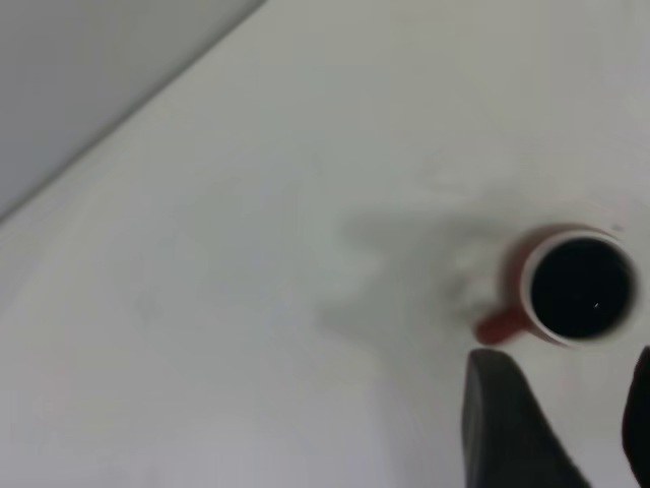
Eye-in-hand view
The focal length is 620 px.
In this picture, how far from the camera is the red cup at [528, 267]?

About 445 mm.

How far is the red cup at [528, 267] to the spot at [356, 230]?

About 164 mm.

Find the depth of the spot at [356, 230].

About 554 mm.

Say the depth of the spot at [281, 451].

About 566 mm.

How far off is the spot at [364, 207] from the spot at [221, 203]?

About 133 mm.

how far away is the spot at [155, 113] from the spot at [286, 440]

About 327 mm.

